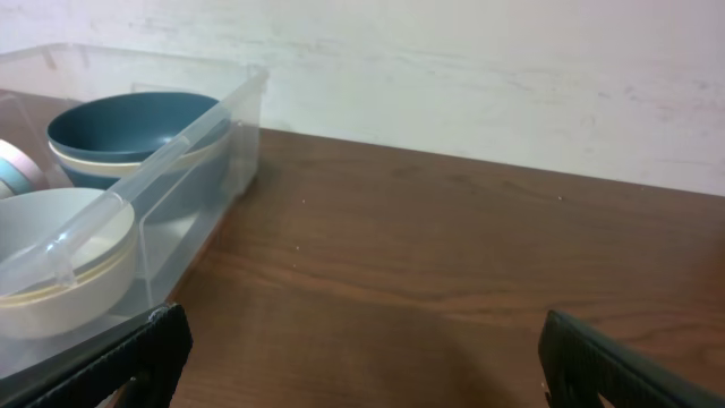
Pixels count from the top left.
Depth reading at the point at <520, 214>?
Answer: Looks like 18.5 inches.
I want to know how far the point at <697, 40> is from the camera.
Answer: Looks like 18.6 inches.
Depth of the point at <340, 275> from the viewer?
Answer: The point at <340, 275> sits about 13.7 inches away.
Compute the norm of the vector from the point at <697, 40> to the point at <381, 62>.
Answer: Around 16.2 inches.
